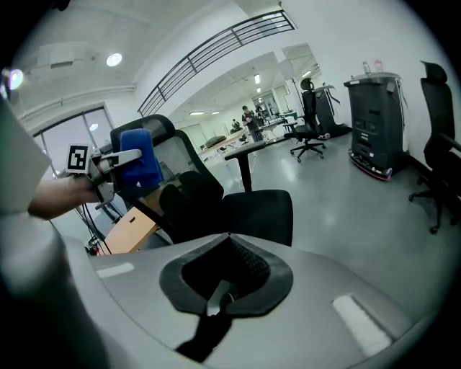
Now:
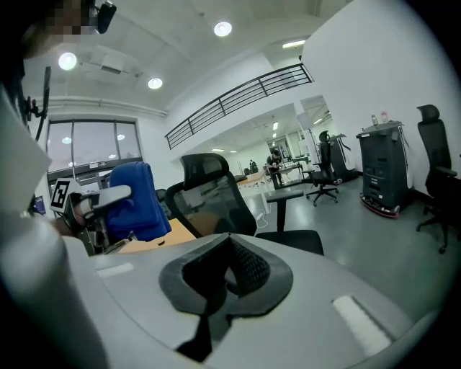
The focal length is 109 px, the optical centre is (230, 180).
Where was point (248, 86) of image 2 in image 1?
[220, 38]
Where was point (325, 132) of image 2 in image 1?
[308, 79]
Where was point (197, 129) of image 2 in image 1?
[169, 94]
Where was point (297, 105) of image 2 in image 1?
[279, 54]
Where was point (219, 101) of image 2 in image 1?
[188, 60]
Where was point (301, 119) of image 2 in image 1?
[282, 68]
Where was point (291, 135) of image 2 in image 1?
[278, 90]
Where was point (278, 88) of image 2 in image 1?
[255, 36]
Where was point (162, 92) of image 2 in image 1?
[124, 66]
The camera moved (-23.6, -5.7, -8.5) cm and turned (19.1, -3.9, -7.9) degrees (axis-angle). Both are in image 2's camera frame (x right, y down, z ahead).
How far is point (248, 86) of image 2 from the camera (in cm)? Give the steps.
In image 1: (220, 38)
Lens distortion: too large to triangulate
Depth by eye ≈ 294.6 cm
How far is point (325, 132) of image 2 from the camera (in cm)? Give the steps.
In image 1: (308, 79)
Lens distortion: too large to triangulate
Depth by eye ≈ 132.5 cm
